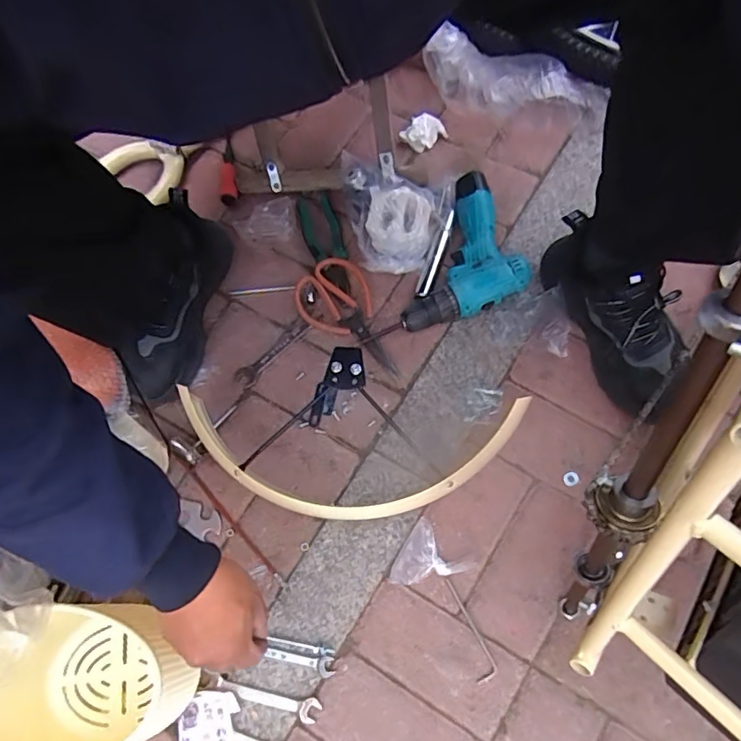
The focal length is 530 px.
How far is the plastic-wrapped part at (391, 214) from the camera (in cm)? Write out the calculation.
Endpoints: (373, 163), (373, 272)
Physical size ≈ 15.8 cm
Size in pixels = 272 − 163 = 109 px
Distance from the camera = focal length × physical size ÷ size in pixels = 530 × 15.8 ÷ 109 = 76.8 cm
